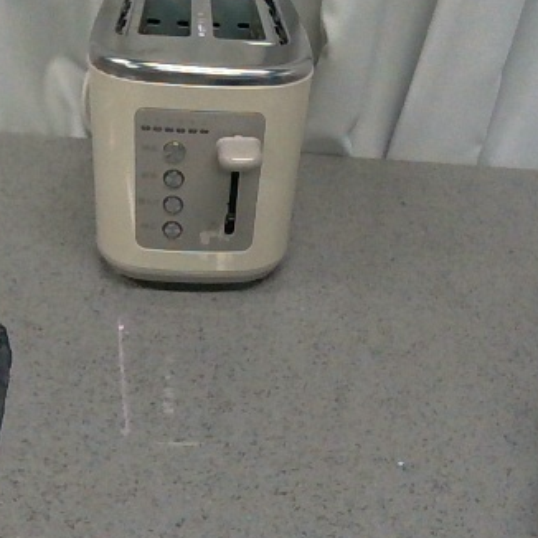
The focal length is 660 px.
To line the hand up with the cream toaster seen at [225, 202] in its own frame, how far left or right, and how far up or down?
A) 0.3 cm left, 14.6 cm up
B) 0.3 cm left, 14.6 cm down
B
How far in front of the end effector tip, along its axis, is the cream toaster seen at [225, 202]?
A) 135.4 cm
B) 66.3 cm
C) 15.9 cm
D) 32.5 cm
D
